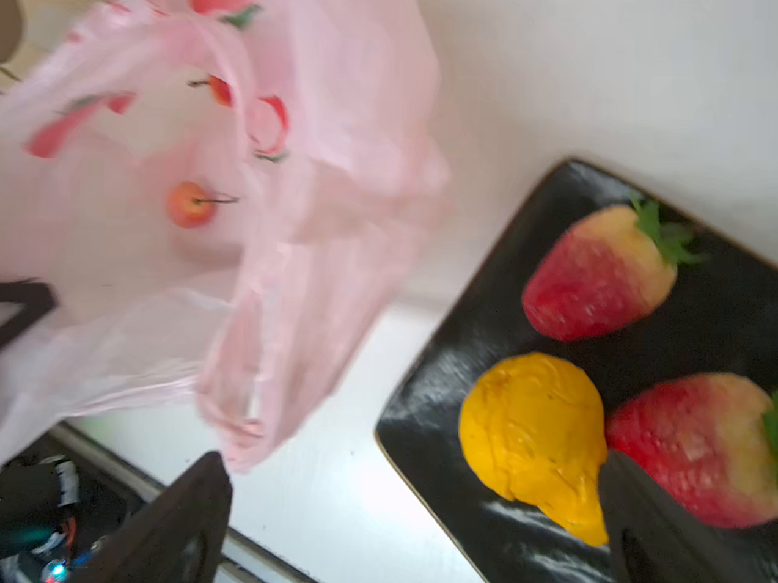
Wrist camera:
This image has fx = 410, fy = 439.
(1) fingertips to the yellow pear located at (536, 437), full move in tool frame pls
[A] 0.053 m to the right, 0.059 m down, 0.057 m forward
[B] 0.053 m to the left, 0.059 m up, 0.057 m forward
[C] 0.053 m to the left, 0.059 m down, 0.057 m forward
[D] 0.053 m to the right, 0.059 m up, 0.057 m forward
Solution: A
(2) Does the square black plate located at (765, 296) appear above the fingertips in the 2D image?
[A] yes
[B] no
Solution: A
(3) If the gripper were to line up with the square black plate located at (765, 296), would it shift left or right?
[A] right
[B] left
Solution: A
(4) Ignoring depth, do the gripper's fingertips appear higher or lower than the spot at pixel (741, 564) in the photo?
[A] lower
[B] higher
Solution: B
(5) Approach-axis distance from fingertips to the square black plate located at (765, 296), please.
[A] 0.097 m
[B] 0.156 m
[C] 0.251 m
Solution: A
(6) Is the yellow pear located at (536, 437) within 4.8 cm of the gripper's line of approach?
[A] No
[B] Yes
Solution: A
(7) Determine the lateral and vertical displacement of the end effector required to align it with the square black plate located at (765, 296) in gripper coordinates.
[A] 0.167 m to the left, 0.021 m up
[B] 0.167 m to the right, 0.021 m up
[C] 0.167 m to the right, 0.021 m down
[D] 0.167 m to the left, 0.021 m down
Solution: C
